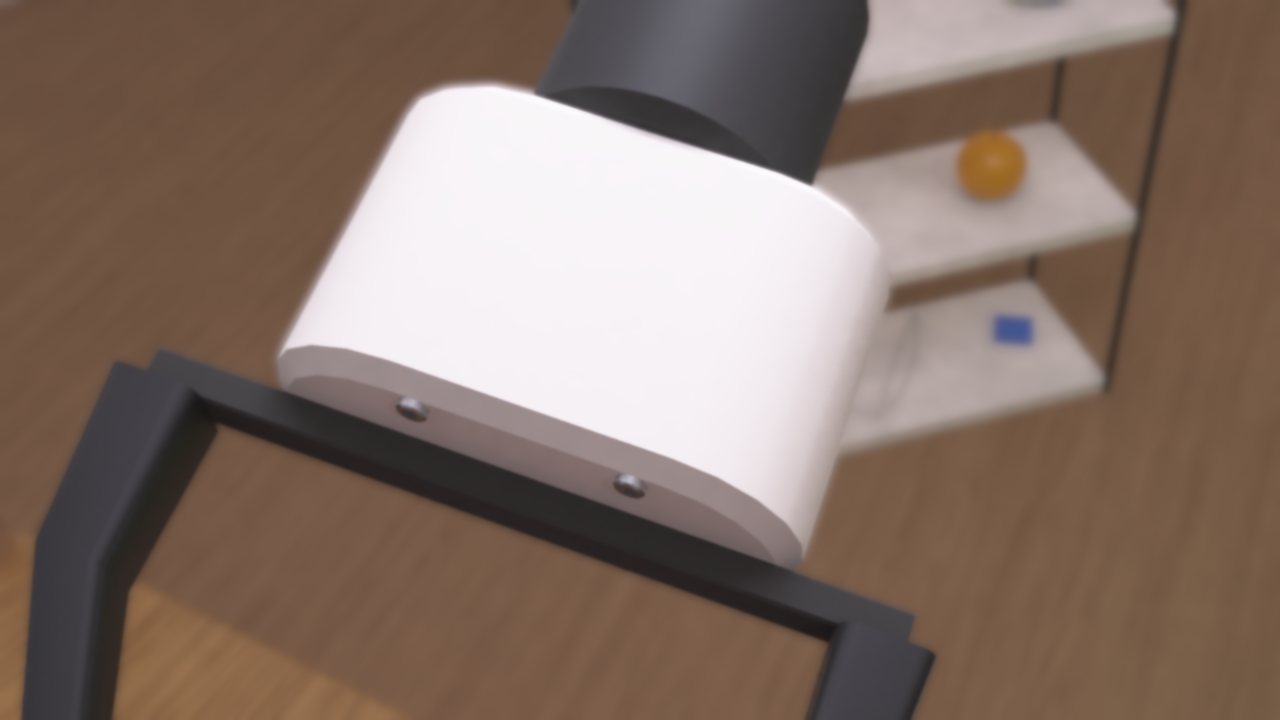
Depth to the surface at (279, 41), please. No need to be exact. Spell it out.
Eight feet.
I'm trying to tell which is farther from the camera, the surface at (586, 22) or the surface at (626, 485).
The surface at (586, 22).
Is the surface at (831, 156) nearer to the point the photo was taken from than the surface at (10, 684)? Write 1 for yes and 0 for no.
0
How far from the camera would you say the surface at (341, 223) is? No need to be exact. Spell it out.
Seven feet.
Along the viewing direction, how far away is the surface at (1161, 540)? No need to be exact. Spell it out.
Five feet.
